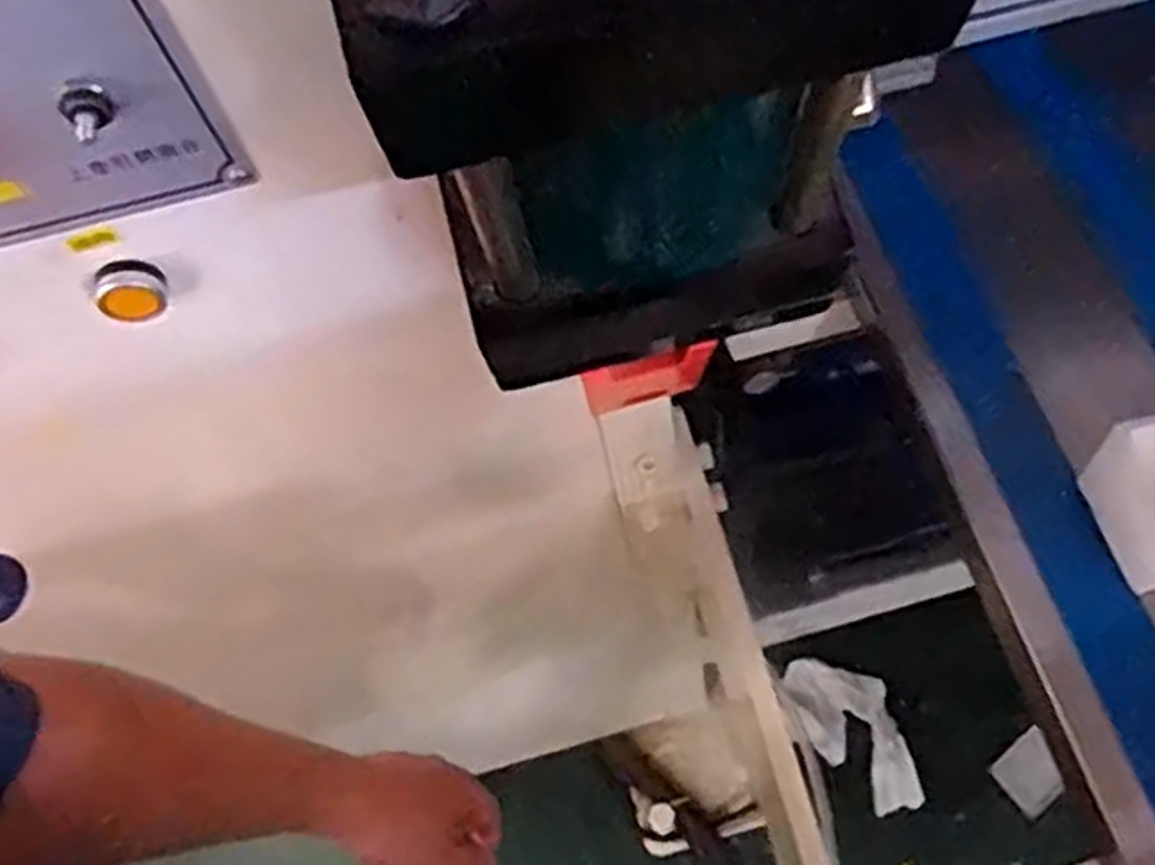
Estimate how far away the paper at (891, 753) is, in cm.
138.0
